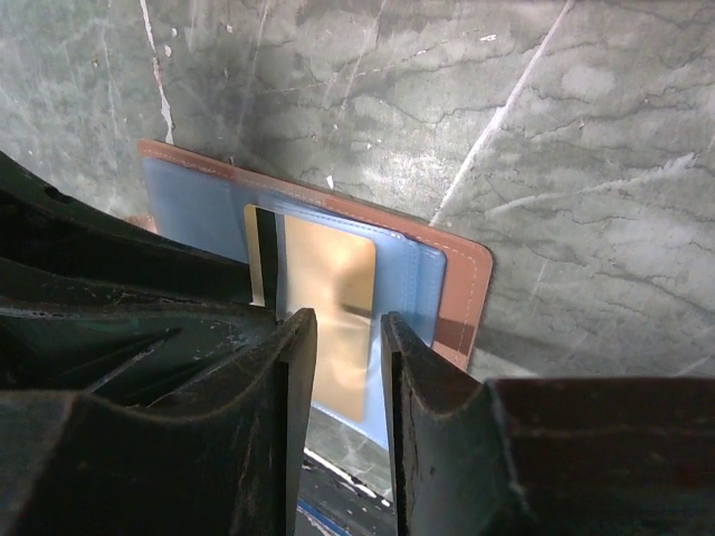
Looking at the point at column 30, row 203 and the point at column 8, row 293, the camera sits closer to the point at column 8, row 293.
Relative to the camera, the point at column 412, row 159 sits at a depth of 12.6 centimeters.
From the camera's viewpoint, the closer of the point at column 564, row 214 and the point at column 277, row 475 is the point at column 277, row 475.
